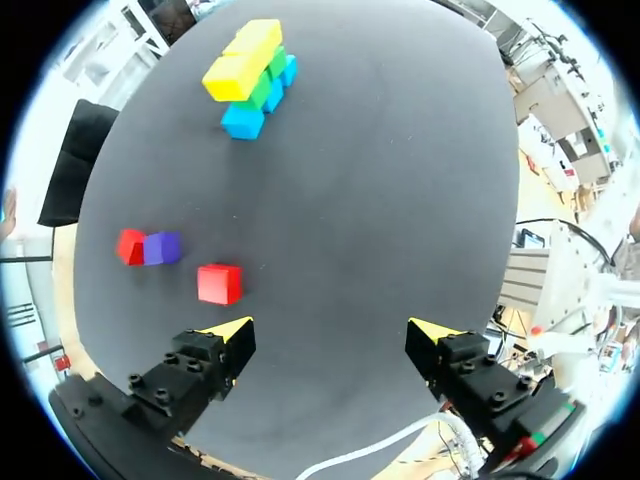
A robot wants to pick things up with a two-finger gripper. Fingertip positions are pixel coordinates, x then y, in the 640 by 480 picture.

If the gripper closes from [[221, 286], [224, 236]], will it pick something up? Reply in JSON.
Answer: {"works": false, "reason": "finger_hits_object"}

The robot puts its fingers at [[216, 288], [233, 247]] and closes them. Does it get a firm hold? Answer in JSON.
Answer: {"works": false, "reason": "finger_hits_object"}

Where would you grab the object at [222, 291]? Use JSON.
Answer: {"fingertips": [[215, 256], [215, 304]]}

